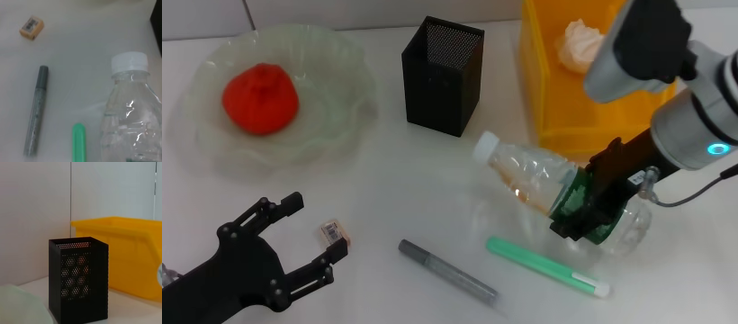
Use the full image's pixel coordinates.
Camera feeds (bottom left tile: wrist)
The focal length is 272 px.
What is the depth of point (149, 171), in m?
0.875
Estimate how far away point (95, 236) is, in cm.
50.8
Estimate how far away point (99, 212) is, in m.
0.685
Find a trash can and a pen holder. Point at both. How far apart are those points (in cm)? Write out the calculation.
Trash can: pixel (140, 261), depth ≈ 44.9 cm
Pen holder: pixel (78, 283), depth ≈ 36.9 cm
Difference in the image plane ≈ 9.6 cm
Depth difference = 44.9 - 36.9 = 8.0 cm
Total distance = √(difference in the image plane² + depth difference²) = √(9.6² + 8.0²) = 12.5 cm
